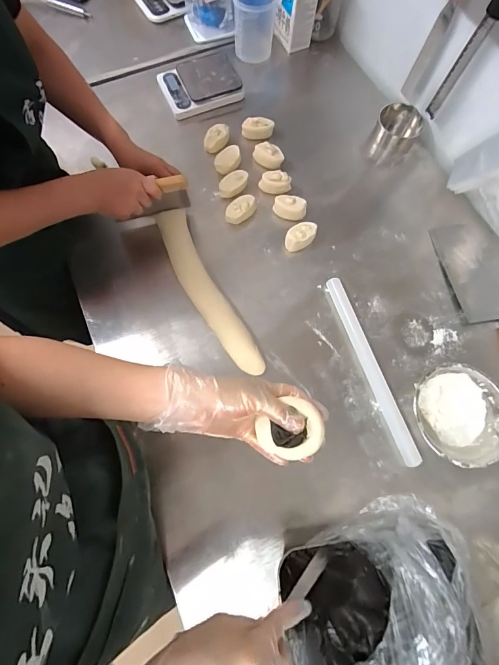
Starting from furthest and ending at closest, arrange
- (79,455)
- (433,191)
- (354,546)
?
(433,191) > (354,546) > (79,455)

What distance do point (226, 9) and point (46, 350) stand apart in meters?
0.89

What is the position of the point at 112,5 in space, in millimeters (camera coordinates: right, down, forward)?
(-369, -887, 839)

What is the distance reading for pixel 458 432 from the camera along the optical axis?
63.6 cm

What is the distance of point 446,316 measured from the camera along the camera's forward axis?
67.6cm

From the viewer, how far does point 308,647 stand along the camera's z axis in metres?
0.54

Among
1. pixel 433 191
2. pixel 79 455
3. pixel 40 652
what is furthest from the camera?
pixel 433 191

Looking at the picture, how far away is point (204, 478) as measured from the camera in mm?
657

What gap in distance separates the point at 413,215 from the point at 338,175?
0.29 meters

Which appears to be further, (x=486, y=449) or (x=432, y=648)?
(x=486, y=449)

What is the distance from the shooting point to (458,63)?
1.916 feet

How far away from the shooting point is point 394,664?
0.48 meters

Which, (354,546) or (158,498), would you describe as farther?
(158,498)

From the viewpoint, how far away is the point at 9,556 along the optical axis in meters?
0.28

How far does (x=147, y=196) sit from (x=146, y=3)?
2.217 feet

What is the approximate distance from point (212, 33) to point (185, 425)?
946 mm

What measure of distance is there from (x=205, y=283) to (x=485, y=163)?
55.6 centimetres

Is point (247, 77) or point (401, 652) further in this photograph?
point (247, 77)

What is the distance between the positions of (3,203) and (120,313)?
271 millimetres

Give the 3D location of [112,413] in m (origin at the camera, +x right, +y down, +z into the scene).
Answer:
(-0.143, 0.076, 0.404)

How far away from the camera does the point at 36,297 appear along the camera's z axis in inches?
27.21

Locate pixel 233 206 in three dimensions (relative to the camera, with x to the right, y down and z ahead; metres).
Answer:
(-0.031, -0.256, 0.678)

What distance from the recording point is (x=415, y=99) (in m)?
0.72
